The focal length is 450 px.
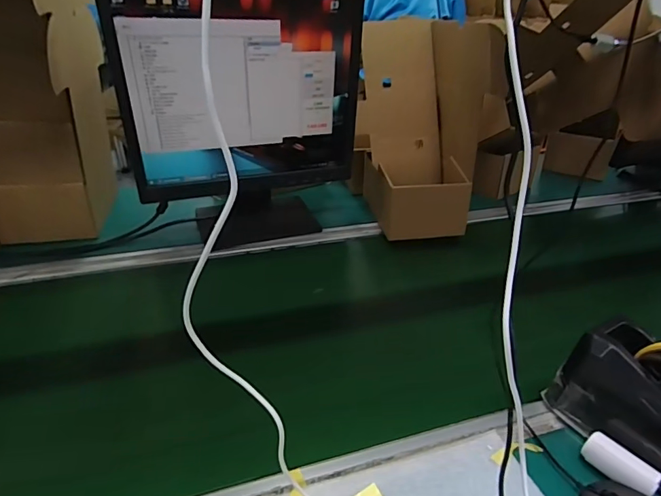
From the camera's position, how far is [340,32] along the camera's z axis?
0.709 meters

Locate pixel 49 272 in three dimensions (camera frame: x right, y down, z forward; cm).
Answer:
(-41.6, 3.7, 70.0)

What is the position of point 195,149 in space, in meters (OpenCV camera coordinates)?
(-0.214, -0.156, 0.740)

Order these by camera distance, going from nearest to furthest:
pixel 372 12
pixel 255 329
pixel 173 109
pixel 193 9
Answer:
pixel 193 9
pixel 173 109
pixel 255 329
pixel 372 12

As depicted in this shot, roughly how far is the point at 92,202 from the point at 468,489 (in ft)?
2.284

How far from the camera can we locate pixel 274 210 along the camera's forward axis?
0.868 meters

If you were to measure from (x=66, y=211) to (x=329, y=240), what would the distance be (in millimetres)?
425

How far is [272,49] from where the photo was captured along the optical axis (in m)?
0.689

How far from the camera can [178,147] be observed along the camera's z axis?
28.65 inches

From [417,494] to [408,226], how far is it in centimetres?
45.4

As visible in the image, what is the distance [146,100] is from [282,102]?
0.656ft

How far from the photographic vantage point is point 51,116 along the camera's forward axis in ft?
2.200

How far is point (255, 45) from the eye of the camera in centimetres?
68.1

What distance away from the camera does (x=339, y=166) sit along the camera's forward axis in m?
0.830

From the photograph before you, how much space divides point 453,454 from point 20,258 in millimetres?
692

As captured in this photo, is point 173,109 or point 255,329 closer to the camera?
point 173,109

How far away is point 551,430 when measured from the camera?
0.453m

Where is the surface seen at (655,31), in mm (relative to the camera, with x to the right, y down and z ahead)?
(570, -379, 775)

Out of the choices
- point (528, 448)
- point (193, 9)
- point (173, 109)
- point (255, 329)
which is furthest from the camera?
point (255, 329)

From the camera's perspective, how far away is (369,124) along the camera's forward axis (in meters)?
0.852

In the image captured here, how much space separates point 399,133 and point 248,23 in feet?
1.086

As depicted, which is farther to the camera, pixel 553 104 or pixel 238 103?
pixel 553 104

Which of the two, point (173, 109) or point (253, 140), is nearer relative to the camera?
point (173, 109)
